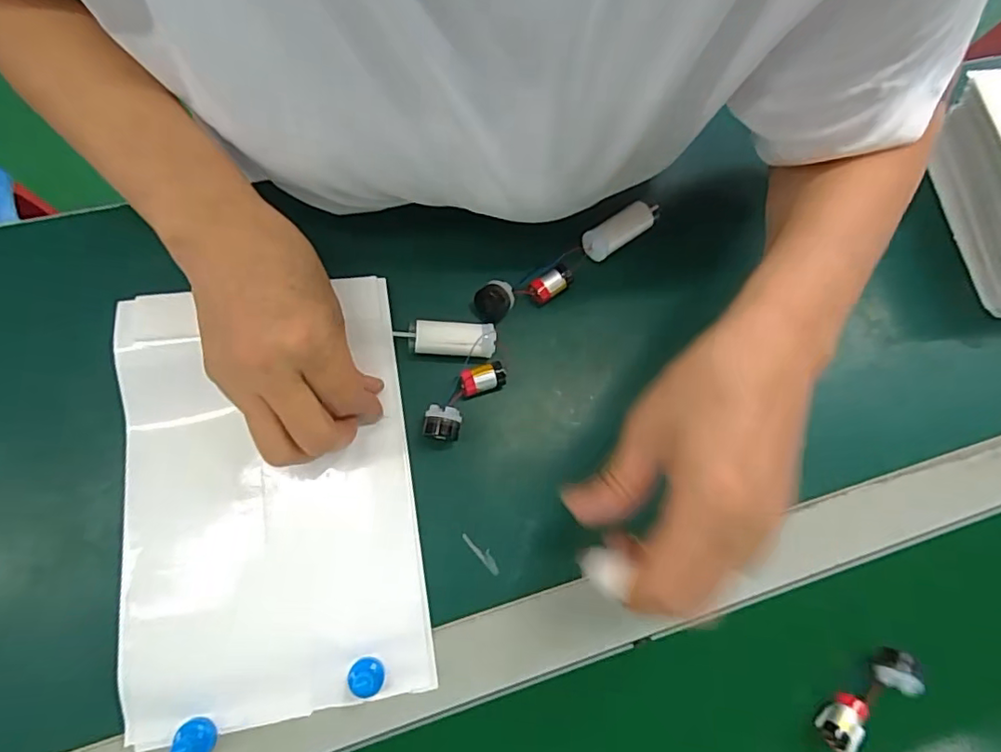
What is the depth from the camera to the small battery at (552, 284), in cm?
37.6
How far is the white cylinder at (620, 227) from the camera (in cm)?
39.2
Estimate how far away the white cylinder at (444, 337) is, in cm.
35.5
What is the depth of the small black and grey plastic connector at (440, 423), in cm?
34.0
